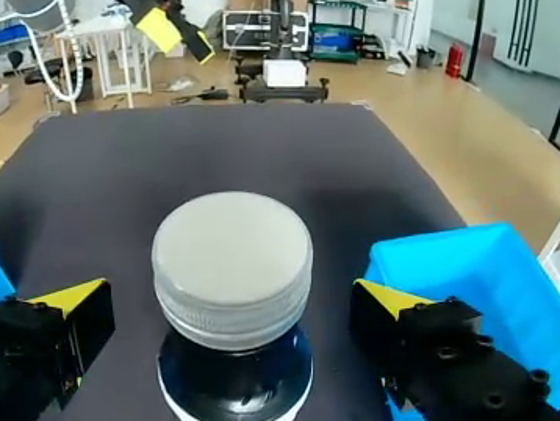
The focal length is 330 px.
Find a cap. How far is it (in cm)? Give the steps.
Location: (230, 251)
Endpoints: (154, 270), (310, 270)
Span in pixels = 310 - 154 = 156 px
Real span: about 3.7 cm
Depth = focal length * real span / span in pixels = 330 * 3.7 / 156 = 7.8 cm
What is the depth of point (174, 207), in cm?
38.9
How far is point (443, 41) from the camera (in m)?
3.797
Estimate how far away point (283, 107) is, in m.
0.639
